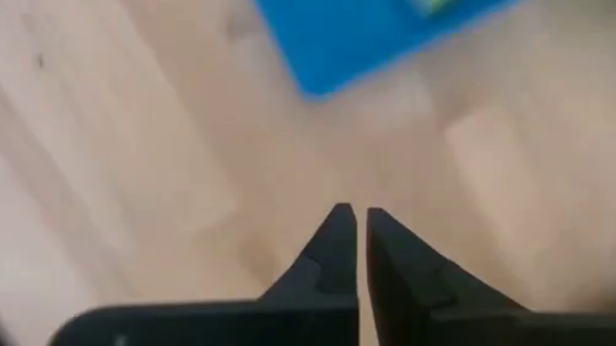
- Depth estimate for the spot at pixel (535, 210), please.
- I'd say 10.5 in.
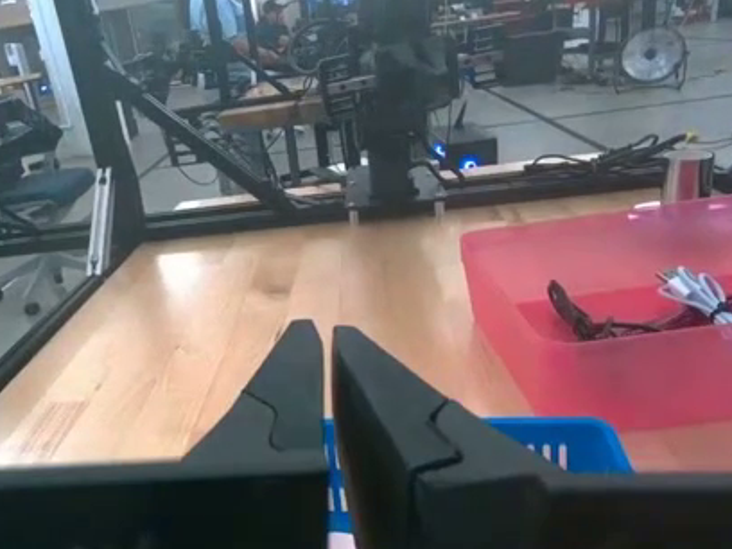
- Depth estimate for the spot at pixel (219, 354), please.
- I'd say 18.8 in.
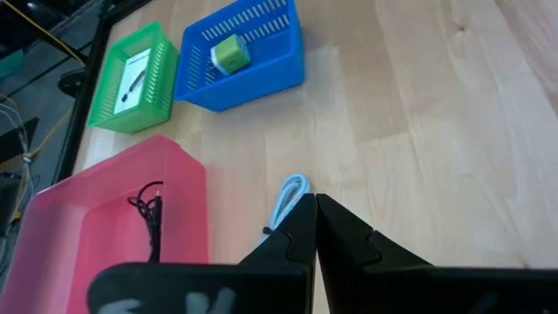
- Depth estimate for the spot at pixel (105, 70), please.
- I'd say 17.4 in.
